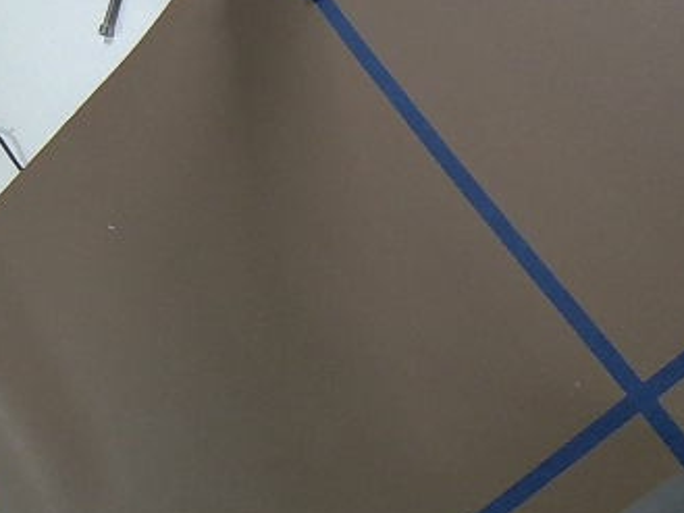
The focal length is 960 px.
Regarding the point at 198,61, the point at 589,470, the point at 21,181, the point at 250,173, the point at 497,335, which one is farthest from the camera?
the point at 21,181

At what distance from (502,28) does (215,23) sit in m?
0.207

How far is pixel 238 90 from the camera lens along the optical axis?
2.070 feet

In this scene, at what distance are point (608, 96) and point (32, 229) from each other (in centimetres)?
41.6

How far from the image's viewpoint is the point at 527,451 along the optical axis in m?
0.486

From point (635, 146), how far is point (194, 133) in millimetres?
292

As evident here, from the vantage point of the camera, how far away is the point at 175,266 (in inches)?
24.77

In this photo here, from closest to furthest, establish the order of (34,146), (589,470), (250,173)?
1. (589,470)
2. (250,173)
3. (34,146)

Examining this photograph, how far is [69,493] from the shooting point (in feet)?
2.085

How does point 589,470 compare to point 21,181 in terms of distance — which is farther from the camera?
point 21,181

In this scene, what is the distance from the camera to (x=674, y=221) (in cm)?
47.1

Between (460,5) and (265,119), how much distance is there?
14.2 cm

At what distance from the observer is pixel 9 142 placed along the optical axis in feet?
2.912

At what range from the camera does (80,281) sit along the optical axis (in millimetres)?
669

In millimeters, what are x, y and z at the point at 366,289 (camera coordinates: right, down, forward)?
(14, 19, 554)

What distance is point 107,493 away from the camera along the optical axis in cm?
62.0

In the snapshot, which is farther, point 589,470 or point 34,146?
point 34,146

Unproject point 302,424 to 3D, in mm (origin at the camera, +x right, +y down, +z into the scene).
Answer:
(-23, 98, 557)

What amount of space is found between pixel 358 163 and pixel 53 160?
25.3 centimetres

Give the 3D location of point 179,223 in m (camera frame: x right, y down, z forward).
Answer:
(-0.105, -0.021, 0.634)

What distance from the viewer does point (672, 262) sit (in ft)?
1.535

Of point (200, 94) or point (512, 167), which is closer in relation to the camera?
point (512, 167)

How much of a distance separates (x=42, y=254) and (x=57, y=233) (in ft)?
0.061
